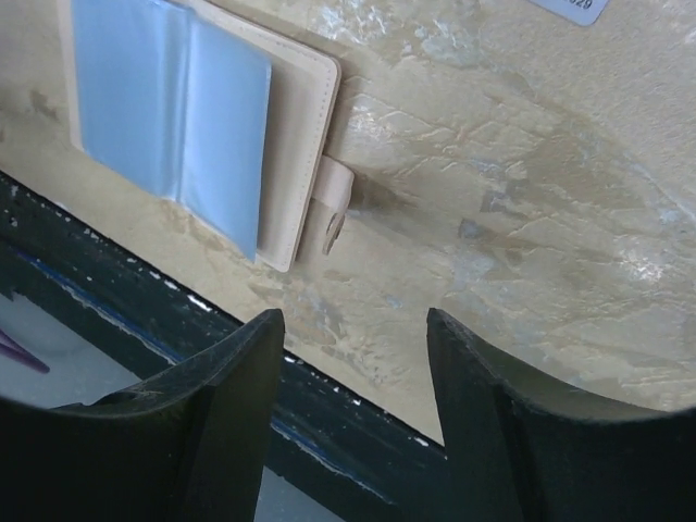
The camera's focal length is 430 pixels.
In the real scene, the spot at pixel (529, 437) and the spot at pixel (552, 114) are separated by 4.7 in, point to point.
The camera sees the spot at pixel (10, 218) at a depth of 12.5 in.
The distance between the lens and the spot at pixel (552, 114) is 5.7 in.
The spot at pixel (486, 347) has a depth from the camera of 4.1 in.
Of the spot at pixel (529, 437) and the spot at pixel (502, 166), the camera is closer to the spot at pixel (529, 437).
